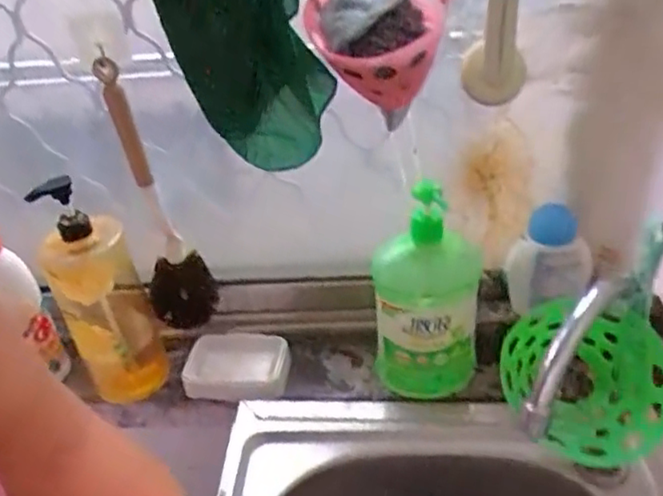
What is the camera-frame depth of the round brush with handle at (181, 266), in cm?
73.0
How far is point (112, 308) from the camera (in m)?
0.718
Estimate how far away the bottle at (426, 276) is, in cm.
71.6
